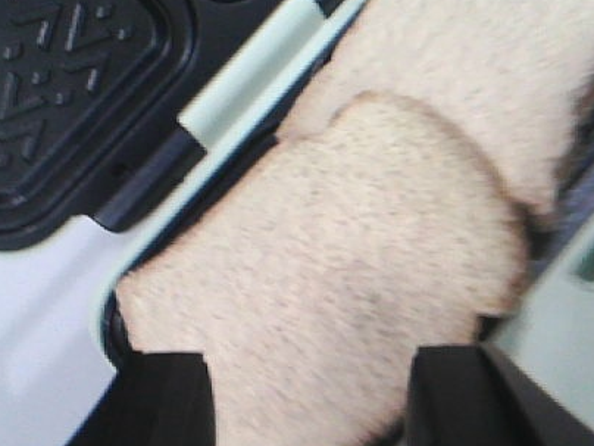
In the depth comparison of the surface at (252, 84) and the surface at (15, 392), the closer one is the surface at (252, 84).
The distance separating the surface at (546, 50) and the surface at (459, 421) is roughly 18.0 cm.
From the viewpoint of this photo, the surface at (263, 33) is 29.7 cm away.
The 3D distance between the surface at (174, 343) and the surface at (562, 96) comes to 14.9 cm.
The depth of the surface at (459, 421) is 8.5 cm.
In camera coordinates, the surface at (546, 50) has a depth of 23.5 cm.
